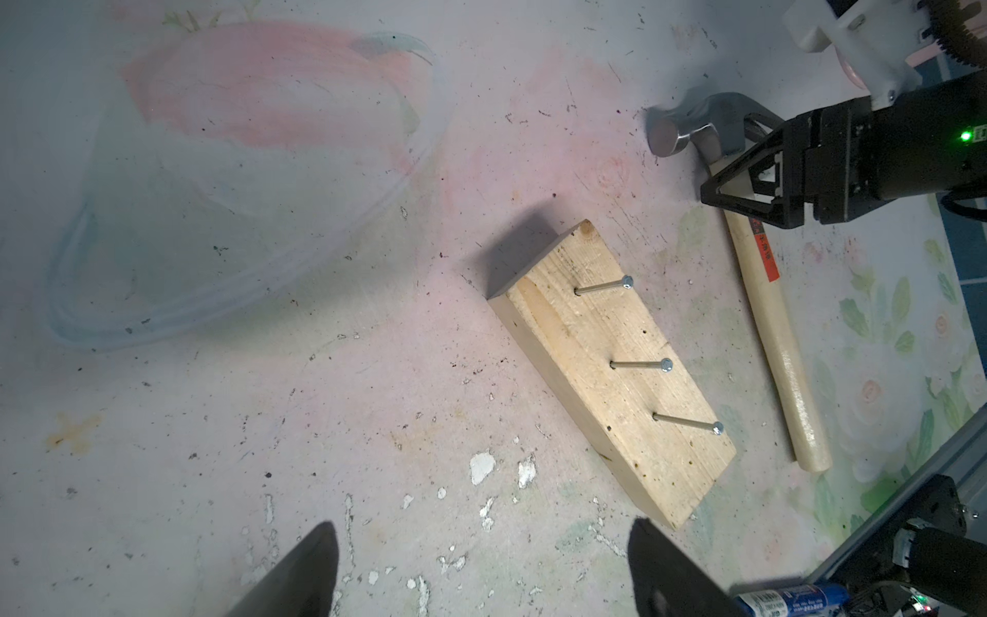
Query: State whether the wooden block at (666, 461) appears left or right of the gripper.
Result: Hmm, right.
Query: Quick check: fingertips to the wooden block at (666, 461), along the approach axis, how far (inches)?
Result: 4.5 inches more.
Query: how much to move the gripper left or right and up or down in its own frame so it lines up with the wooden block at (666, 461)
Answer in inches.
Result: You'd move 5.1 inches to the right and 3.9 inches down.
